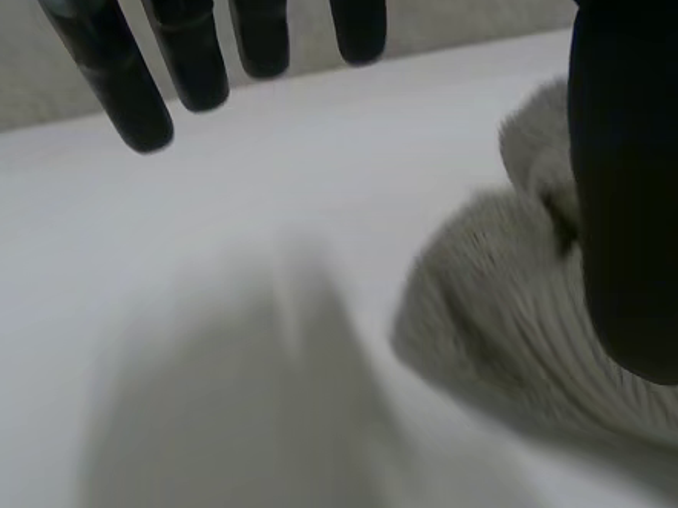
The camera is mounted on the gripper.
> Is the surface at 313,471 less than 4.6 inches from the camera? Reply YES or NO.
NO
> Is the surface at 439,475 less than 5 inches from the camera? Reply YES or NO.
NO
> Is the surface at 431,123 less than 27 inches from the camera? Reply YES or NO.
YES
